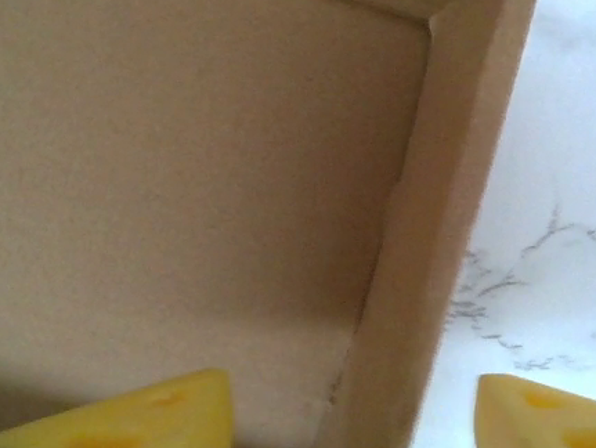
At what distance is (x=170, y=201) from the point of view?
149 mm

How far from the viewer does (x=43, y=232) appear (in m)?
0.15

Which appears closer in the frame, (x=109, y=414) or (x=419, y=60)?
(x=109, y=414)

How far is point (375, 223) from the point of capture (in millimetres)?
150

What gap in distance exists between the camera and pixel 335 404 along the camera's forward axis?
5.65 inches

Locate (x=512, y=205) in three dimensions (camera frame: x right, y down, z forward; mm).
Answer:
(64, -5, 157)

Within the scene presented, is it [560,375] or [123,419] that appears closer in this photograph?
[123,419]

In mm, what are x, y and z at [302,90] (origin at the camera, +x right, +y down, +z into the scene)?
(1, -37, 151)

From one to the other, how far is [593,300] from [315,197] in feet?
0.29

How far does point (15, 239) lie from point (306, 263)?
0.08 metres

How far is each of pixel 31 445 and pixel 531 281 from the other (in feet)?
0.44

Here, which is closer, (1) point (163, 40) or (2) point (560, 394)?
(2) point (560, 394)

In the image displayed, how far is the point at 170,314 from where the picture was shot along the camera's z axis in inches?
6.03

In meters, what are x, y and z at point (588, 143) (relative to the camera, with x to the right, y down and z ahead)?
(0.089, -0.025, 0.158)

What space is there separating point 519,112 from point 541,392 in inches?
4.03

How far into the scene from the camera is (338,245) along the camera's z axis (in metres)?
0.15

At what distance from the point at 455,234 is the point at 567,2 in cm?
11.3

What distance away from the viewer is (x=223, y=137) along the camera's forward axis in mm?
150

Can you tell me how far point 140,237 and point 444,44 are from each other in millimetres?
94

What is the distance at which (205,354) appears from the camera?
0.503 ft

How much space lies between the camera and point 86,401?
154mm
